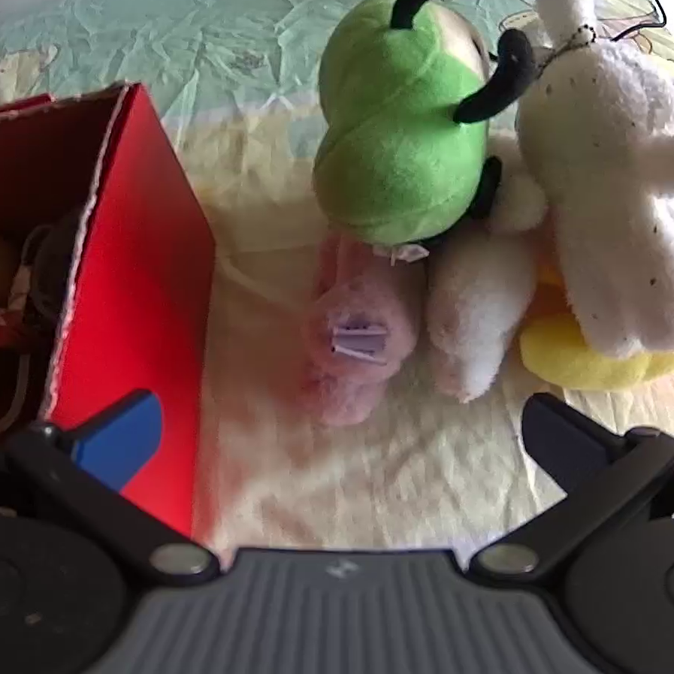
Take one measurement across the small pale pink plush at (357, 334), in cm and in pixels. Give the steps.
Actual size ≈ 4.4 cm
Endpoints: (303, 322), (415, 347)
Apparent size = √((415 − 303)² + (347 − 322)²) = 115 px
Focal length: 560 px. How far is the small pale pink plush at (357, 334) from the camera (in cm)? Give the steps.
Depth = focal length × actual size ÷ apparent size = 560 × 4.4 ÷ 115 = 21.4 cm
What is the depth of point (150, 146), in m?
0.24
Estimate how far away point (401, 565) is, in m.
0.06
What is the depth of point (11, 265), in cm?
30.1
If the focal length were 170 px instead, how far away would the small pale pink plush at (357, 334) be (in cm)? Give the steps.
Depth = focal length × actual size ÷ apparent size = 170 × 4.4 ÷ 115 = 6.5 cm
